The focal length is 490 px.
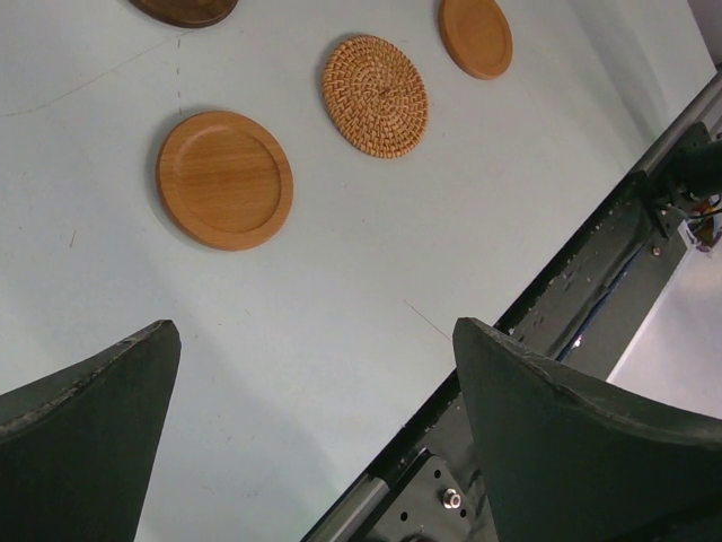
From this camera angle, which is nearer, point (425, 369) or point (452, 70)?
point (425, 369)

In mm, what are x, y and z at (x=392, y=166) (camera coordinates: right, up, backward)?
(23, 82, -385)

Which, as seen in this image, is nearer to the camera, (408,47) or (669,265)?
(408,47)

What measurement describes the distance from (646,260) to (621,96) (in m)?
0.196

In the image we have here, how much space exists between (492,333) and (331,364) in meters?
0.217

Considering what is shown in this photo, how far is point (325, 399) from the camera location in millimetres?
328

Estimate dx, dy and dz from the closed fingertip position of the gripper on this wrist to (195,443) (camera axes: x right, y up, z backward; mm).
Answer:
(-82, -82, -128)

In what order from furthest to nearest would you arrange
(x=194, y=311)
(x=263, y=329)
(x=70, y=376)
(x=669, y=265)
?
(x=669, y=265) > (x=263, y=329) > (x=194, y=311) > (x=70, y=376)

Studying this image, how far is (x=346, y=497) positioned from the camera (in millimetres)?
330

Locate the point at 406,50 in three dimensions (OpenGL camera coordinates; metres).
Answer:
(0.037, 0.185, -0.411)

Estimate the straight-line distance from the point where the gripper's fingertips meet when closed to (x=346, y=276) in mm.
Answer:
201

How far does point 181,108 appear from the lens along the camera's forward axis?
0.295m

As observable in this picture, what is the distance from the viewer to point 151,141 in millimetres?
282

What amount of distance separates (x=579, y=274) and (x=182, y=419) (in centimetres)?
39.9

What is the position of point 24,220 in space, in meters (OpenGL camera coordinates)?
(-0.178, 0.027, -0.240)

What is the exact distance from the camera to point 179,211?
0.921ft

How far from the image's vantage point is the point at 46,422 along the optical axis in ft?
0.241

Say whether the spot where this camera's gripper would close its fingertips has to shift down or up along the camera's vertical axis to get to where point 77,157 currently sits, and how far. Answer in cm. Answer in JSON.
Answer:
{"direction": "up", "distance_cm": 8.3}

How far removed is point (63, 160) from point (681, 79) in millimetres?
771

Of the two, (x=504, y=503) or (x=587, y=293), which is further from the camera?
(x=587, y=293)

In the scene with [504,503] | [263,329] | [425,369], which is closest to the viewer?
[504,503]

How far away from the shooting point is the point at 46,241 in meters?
0.245

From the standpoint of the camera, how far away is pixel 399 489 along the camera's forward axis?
347 millimetres

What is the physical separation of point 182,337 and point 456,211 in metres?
0.249

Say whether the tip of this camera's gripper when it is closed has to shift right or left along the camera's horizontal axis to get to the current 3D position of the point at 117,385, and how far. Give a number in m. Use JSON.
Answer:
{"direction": "left", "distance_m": 0.038}

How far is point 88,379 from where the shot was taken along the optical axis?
0.297 feet

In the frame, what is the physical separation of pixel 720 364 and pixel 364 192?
22.02 inches
